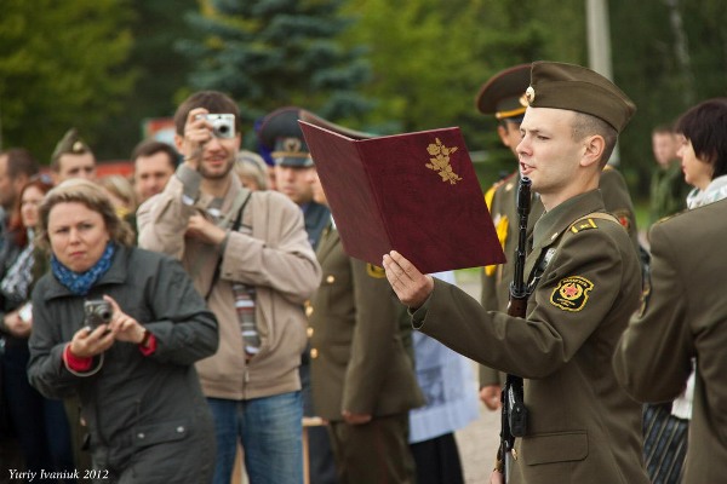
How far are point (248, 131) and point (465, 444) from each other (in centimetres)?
4657

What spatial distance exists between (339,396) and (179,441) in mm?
3261

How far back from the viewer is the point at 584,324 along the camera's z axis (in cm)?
820

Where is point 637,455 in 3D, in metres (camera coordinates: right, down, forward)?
(0.86, 0.67, 8.63)

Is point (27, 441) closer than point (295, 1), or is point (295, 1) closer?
point (27, 441)

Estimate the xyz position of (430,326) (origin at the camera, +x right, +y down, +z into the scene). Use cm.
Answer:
(19, 24, 798)

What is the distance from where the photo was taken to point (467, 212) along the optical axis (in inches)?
315

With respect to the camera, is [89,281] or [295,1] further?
[295,1]

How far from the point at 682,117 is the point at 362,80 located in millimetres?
55555

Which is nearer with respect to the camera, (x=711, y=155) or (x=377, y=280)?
(x=711, y=155)

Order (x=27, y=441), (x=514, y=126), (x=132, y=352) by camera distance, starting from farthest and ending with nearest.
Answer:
(x=27, y=441) → (x=514, y=126) → (x=132, y=352)

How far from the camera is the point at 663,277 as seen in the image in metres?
7.17

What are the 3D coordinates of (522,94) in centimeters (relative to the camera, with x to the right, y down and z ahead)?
(77, -71, 1335)

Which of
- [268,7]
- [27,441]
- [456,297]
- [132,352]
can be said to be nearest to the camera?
[456,297]

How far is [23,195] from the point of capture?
17031mm

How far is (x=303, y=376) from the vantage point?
16.2 m

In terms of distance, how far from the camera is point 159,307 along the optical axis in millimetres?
11234

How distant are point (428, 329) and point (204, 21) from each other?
195ft

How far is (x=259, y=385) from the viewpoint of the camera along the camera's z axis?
12273 millimetres

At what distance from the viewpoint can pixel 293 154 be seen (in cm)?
1595

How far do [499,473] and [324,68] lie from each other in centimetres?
5716

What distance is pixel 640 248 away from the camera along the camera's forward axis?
1423cm

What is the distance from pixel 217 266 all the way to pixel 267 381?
1.87 feet
